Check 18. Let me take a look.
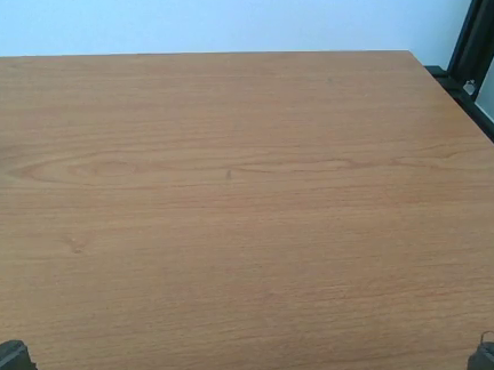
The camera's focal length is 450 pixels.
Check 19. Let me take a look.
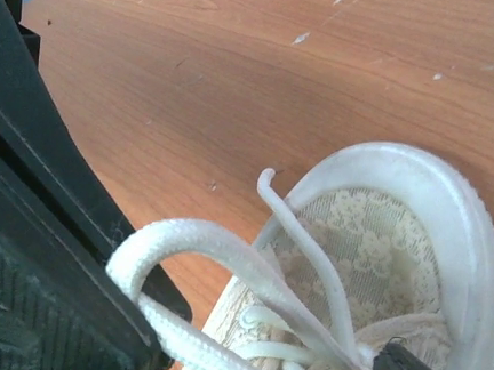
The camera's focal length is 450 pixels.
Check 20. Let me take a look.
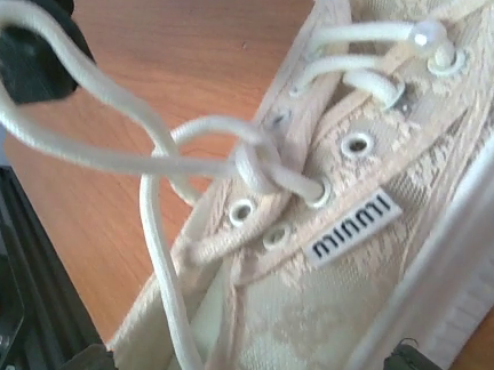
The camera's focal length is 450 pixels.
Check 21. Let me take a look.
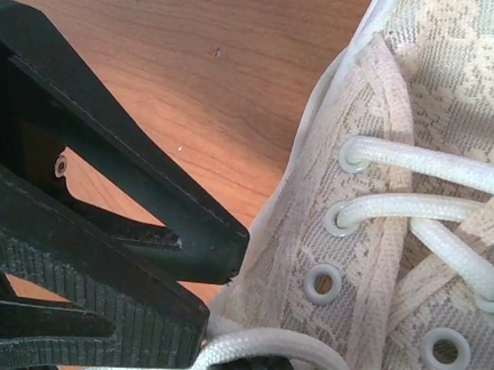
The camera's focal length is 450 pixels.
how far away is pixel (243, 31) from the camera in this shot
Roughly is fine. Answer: 21 cm
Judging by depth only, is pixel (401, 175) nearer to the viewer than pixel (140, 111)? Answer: yes
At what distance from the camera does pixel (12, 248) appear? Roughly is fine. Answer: 7 cm
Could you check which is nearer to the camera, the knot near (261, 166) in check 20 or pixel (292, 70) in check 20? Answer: the knot near (261, 166) in check 20
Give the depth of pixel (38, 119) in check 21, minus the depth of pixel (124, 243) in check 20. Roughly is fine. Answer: -20 cm
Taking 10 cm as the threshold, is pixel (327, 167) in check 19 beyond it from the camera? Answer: yes
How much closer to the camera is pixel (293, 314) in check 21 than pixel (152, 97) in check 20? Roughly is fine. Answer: 25 cm
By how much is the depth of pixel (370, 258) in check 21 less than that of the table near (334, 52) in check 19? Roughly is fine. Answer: 20 cm
